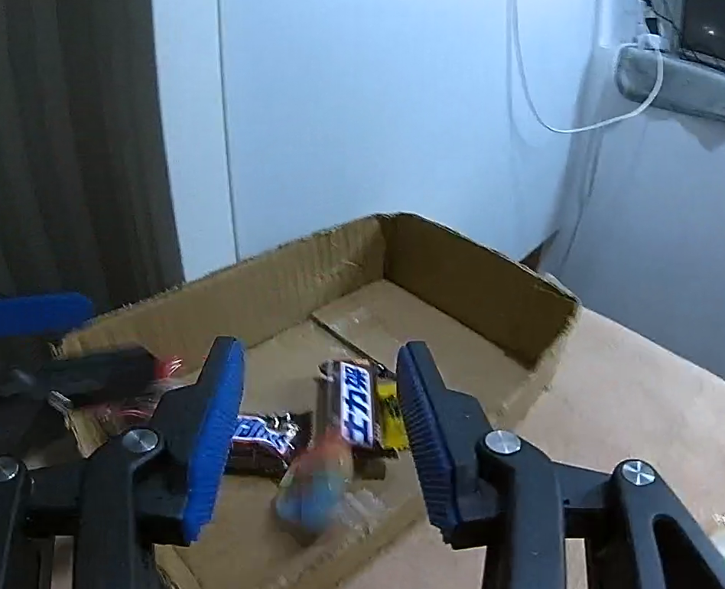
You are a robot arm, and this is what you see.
Q: At what distance from the camera does the shallow cardboard box at pixel [474, 278] appear in metres? Tell me briefly.
A: That's 0.318 m.
Q: At what distance from the camera does the point at [466, 506] appear in metres? Tell me briefly.
A: That's 0.074 m.
Q: At what distance from the camera does the point at [207, 112] appear in metres? Tell me briefly.
A: That's 0.221 m.
